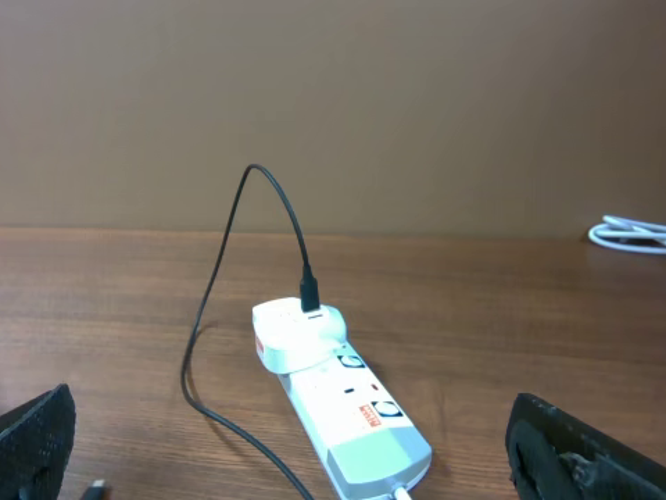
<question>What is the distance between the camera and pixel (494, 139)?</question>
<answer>586 millimeters</answer>
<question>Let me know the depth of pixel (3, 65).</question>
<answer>552 millimeters</answer>
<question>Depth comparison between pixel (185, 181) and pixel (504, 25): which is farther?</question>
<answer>pixel (185, 181)</answer>
